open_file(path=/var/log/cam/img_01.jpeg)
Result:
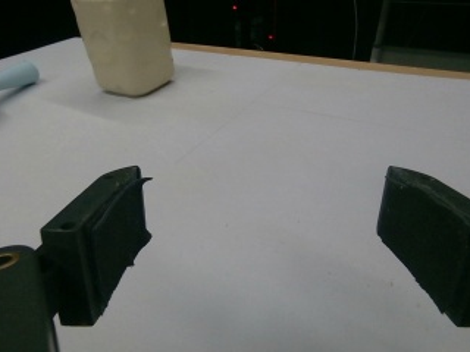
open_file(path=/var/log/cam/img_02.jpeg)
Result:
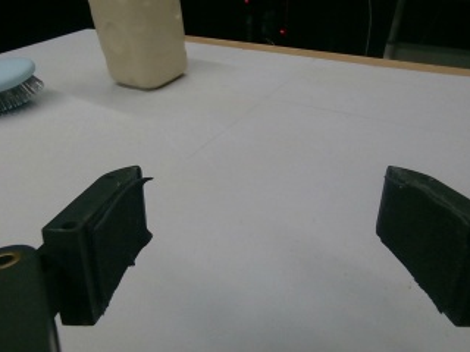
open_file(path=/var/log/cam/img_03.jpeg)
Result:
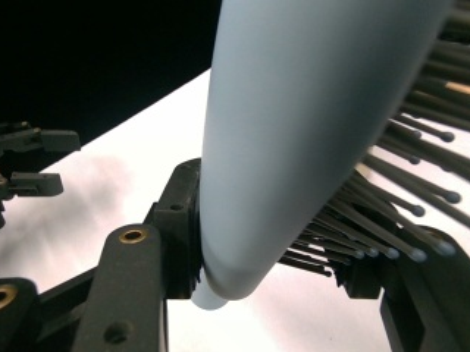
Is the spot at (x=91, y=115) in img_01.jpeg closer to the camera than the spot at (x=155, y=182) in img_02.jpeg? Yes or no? no
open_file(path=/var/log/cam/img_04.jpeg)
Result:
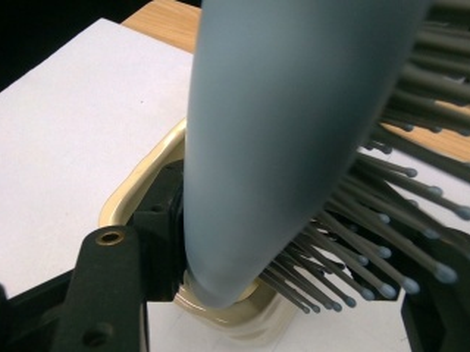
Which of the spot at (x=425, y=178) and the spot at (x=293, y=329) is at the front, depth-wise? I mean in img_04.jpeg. the spot at (x=293, y=329)
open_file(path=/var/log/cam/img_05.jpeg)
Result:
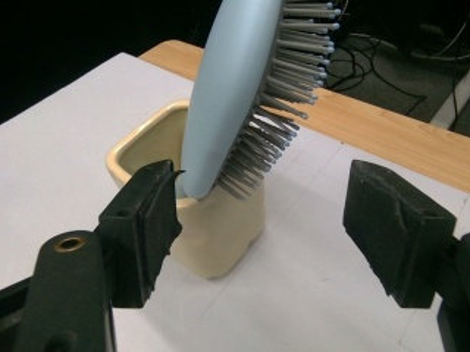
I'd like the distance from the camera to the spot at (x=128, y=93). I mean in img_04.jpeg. approximately 337 millimeters
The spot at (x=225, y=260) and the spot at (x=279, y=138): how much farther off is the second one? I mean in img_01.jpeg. approximately 105 millimeters
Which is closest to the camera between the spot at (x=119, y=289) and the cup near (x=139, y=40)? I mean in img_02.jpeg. the spot at (x=119, y=289)
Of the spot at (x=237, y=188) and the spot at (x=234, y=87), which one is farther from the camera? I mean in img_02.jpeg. the spot at (x=234, y=87)
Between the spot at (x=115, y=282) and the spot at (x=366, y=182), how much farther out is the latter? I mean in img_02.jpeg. approximately 147 millimeters
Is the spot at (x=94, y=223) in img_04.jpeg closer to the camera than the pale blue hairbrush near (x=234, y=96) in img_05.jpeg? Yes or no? no
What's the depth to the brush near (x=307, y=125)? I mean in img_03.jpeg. approximately 45 millimeters
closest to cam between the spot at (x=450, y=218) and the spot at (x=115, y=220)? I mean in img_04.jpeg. the spot at (x=115, y=220)
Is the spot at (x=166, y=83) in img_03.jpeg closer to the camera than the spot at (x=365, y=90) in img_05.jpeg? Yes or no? yes
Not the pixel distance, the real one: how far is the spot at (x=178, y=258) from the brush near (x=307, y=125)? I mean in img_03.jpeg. approximately 49 millimeters
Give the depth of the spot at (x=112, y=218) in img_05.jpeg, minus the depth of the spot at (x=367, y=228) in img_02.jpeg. -122 millimeters
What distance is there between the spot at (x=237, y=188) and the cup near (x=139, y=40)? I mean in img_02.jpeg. approximately 218 millimeters
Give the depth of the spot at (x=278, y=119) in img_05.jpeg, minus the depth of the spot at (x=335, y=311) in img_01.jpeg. -36 millimeters
